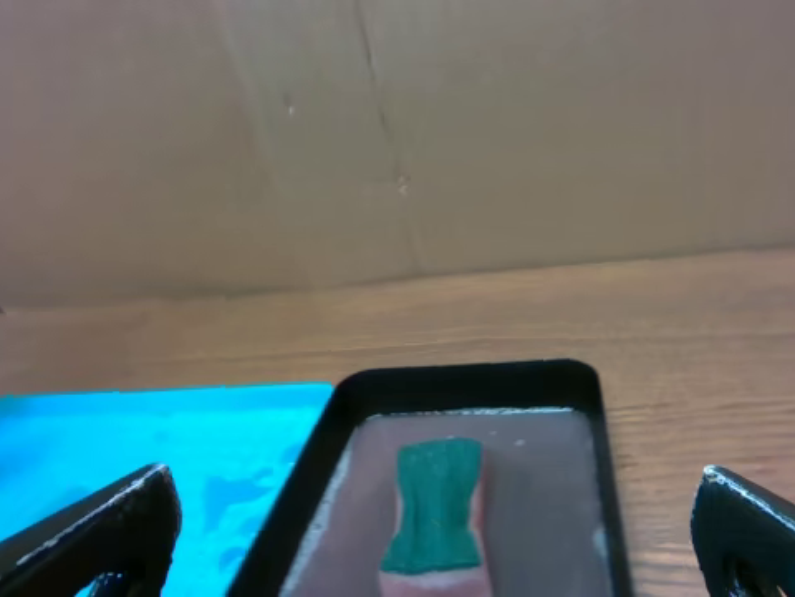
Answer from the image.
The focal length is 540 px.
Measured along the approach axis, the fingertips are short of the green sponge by 176 mm.
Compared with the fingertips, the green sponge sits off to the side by 3 mm right.
